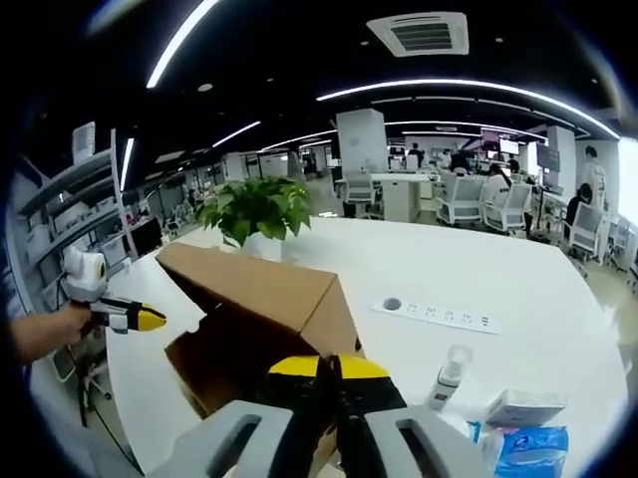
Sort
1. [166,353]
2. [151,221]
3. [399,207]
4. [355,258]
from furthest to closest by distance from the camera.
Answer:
1. [399,207]
2. [151,221]
3. [355,258]
4. [166,353]

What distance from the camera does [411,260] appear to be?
0.610 metres

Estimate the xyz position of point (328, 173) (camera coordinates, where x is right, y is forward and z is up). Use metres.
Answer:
(-0.026, 5.568, 2.285)

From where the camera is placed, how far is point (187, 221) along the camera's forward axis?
165.84 inches

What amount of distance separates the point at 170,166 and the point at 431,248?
6.879 m

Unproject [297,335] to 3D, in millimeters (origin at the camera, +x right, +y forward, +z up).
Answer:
(-14, 88, -35)

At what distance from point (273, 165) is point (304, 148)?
100.1 cm

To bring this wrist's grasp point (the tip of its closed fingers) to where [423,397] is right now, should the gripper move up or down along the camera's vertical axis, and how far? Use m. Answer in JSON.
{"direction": "down", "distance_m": 0.150}

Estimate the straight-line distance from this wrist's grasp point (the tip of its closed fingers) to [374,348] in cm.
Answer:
24.7

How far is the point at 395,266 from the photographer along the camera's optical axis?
0.590 meters

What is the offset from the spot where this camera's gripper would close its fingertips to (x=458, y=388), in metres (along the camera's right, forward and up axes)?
(0.182, 0.098, -0.145)

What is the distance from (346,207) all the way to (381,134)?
2.825 meters

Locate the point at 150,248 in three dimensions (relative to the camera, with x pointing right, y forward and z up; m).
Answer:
(-2.102, 1.809, 0.085)

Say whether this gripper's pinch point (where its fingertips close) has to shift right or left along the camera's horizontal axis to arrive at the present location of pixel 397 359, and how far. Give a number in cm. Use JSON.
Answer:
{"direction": "right", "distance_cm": 10.1}

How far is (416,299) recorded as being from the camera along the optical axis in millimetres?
442

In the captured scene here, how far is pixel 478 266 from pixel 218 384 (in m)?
0.703

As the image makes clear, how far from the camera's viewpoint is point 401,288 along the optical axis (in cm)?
48.9

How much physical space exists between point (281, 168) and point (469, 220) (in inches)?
198.11

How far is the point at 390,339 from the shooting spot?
1.156ft

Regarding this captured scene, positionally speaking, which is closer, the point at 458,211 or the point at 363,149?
the point at 458,211

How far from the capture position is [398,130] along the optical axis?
5248 mm

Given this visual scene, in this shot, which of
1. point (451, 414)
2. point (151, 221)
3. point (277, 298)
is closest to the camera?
point (277, 298)

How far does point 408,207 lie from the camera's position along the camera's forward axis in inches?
112.76

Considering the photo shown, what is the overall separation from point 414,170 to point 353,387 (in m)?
5.360

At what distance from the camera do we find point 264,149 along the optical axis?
5.308 metres

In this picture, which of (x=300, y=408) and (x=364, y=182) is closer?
(x=300, y=408)

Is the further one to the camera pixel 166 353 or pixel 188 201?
pixel 188 201
